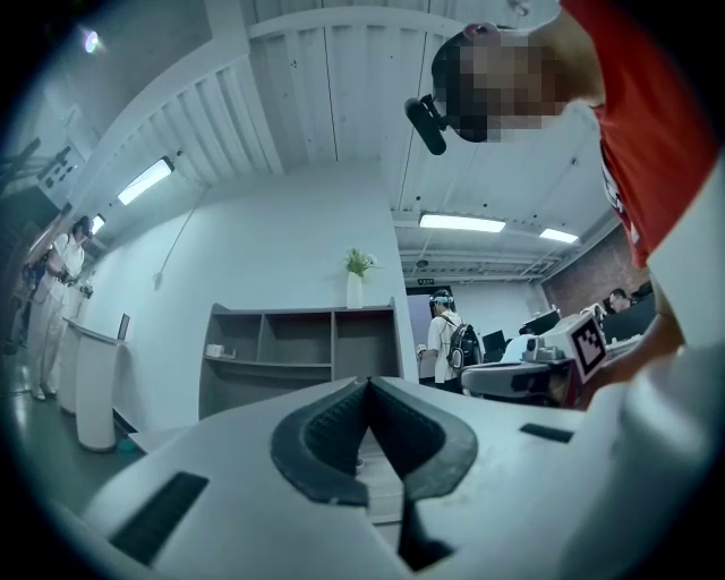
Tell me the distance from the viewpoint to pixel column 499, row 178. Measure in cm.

153 cm

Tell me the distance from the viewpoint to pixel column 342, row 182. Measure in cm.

130 cm

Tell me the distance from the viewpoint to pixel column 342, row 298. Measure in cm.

85 cm

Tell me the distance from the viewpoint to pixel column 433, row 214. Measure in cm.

166 cm

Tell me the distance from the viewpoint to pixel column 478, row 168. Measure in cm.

147 cm

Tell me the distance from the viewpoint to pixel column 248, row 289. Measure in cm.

88 cm

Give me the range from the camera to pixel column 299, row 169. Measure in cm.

145 cm

